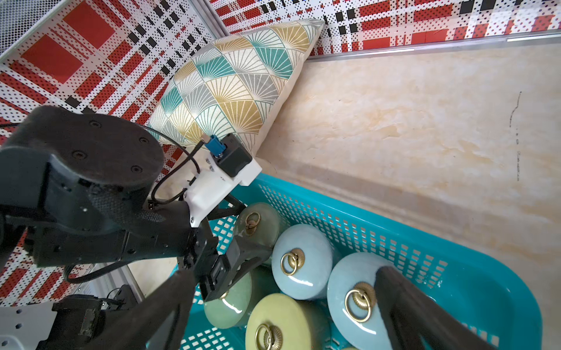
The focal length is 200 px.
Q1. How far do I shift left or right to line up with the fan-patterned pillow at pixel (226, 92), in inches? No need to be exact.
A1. For the fan-patterned pillow at pixel (226, 92): 5 in left.

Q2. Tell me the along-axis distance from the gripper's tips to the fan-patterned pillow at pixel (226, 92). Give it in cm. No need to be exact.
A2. Around 38 cm to go.

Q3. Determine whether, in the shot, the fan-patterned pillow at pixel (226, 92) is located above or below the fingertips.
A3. In the shot, the fan-patterned pillow at pixel (226, 92) is above the fingertips.

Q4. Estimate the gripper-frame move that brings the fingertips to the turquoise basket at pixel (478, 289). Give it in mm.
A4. Using the gripper's own axes, the move from the fingertips to the turquoise basket at pixel (478, 289) is 168 mm right, 72 mm down and 48 mm forward.

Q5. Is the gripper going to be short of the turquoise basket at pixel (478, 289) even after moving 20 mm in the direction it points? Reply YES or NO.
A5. YES

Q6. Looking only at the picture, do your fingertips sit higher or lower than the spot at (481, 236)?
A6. In the picture, the fingertips appear lower than the spot at (481, 236).

